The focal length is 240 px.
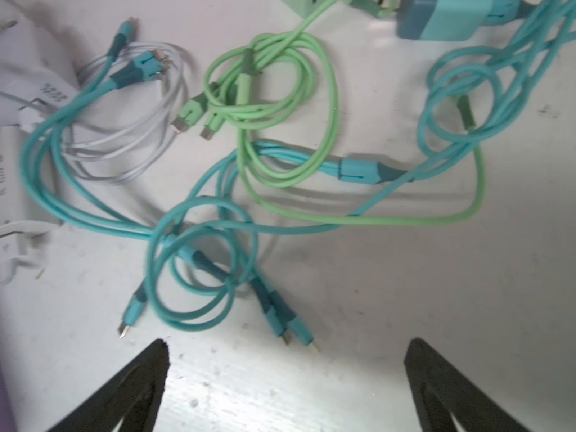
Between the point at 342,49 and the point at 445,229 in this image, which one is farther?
the point at 342,49

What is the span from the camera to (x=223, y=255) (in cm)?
15.1

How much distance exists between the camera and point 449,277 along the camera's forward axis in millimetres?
138

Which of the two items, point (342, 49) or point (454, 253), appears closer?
point (454, 253)

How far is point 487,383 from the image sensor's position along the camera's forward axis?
129 mm

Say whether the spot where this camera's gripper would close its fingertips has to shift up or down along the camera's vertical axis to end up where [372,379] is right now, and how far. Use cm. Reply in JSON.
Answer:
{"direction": "down", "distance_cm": 3.5}

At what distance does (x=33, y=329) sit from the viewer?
154mm

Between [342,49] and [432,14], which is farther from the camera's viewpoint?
[342,49]

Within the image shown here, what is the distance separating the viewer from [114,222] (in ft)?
0.47

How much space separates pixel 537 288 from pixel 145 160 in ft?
0.81

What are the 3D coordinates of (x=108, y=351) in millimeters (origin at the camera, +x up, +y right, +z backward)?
(-77, -108, -148)

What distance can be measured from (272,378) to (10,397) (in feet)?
0.53

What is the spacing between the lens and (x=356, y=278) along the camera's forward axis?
14.2cm

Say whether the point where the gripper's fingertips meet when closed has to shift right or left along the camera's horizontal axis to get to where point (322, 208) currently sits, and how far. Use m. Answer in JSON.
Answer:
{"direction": "right", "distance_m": 0.022}

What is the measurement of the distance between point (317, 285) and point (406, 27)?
16.1 centimetres

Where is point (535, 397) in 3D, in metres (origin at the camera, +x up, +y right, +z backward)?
(-0.088, 0.129, -0.126)

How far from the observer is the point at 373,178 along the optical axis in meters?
0.14

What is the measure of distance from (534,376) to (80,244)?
0.28 m

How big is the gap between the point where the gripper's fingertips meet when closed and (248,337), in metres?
0.06

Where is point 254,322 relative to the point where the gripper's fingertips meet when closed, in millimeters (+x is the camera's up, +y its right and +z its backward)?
(-9, -19, -48)

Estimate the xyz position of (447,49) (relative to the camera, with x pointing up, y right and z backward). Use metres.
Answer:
(0.104, 0.106, -0.158)

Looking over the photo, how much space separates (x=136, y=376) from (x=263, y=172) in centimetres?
11.0

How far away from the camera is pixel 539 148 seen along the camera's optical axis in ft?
0.47

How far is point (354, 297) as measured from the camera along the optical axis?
14.1 centimetres

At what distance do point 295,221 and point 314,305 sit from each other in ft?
0.16
